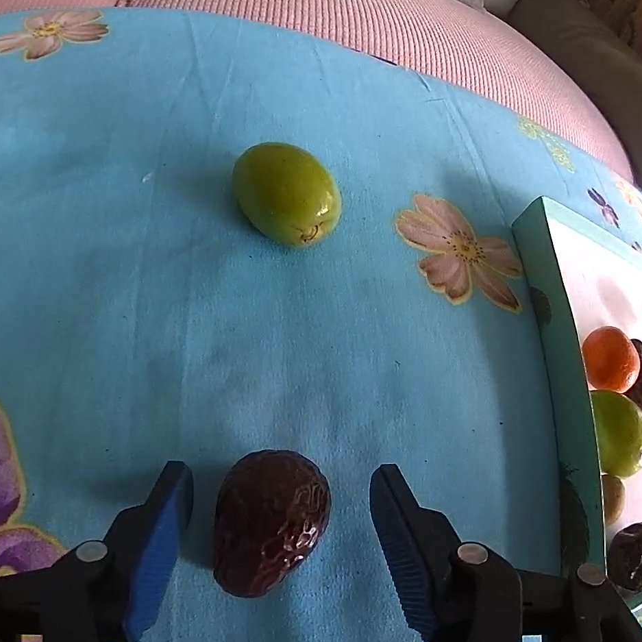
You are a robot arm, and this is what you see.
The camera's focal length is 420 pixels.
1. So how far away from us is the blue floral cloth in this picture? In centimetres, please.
14.6 centimetres
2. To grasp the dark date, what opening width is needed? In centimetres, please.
3.0 centimetres
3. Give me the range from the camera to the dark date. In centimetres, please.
10.2 centimetres
